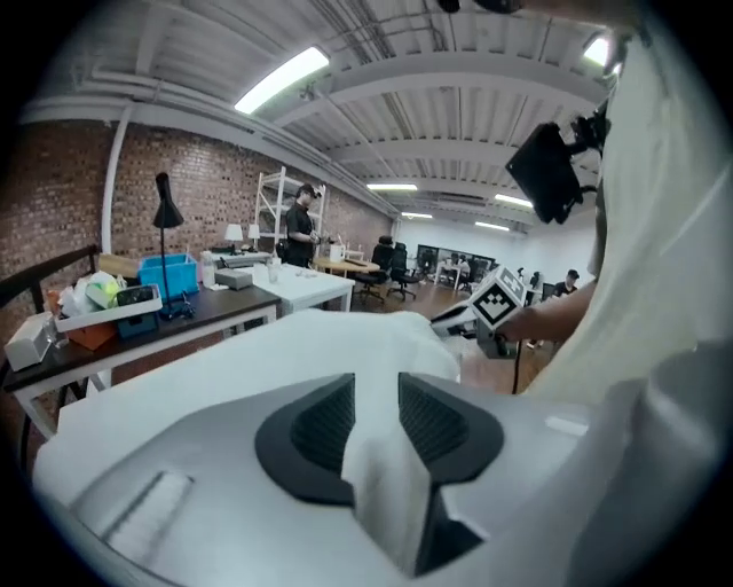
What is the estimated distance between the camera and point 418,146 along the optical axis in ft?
8.041

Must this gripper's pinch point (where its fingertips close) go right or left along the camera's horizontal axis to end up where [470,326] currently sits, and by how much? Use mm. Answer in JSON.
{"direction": "right", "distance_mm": 171}

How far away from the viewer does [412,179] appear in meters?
4.021

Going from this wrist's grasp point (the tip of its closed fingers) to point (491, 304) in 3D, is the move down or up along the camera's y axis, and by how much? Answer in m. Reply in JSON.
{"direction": "up", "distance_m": 0.031}

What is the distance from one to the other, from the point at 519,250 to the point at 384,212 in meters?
4.760

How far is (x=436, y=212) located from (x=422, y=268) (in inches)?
76.29

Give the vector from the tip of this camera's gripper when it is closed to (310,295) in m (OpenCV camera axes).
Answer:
(-0.327, -0.024, 0.786)

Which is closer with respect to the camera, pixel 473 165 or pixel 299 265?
pixel 299 265

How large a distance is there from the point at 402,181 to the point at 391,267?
8.288 feet

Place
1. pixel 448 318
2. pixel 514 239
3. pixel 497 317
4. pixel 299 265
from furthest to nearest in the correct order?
pixel 514 239, pixel 299 265, pixel 448 318, pixel 497 317

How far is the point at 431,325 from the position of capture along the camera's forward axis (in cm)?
35.2

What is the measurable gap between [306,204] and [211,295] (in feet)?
4.949

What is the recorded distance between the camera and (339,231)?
446.8 cm

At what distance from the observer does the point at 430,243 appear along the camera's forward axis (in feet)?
18.204

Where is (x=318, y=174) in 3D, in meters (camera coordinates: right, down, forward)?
(-1.139, -2.521, 3.320)

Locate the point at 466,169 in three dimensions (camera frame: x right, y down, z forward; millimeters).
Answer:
(2071, -2612, 3029)

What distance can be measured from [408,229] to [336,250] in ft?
13.819

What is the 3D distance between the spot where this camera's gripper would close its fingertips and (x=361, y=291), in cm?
318.3

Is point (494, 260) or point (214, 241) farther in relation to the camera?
point (494, 260)

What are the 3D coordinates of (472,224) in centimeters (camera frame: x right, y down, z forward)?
(331.3, -214.2, 500.5)

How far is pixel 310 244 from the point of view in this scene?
186.4cm

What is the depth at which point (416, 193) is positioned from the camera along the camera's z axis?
4.852 m

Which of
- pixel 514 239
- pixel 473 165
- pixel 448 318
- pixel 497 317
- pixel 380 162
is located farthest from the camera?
pixel 514 239

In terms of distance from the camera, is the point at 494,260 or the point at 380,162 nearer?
the point at 380,162

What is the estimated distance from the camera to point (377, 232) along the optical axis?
5.825 meters

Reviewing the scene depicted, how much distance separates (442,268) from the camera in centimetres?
571.2

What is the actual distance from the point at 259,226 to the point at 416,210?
4696 mm
